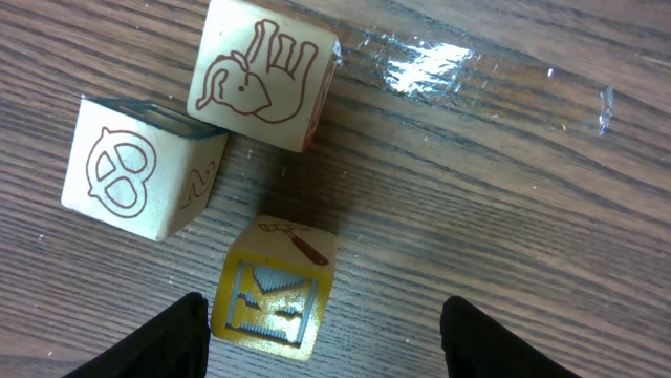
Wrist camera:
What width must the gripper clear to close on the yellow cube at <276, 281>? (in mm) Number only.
29

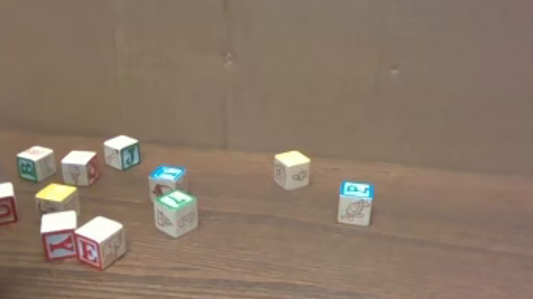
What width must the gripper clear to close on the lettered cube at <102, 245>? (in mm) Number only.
45

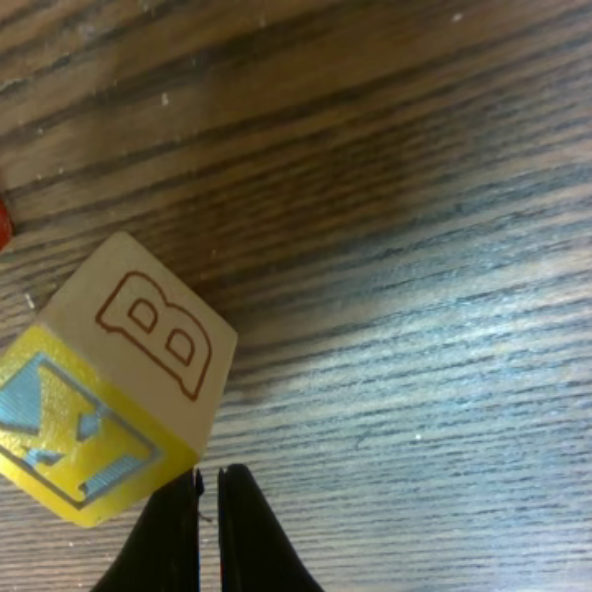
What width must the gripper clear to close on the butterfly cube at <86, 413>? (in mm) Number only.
29

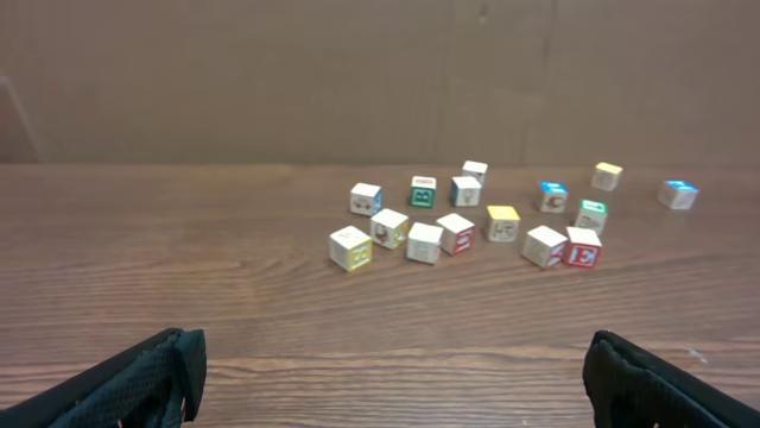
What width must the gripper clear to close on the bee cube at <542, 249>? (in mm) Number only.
42

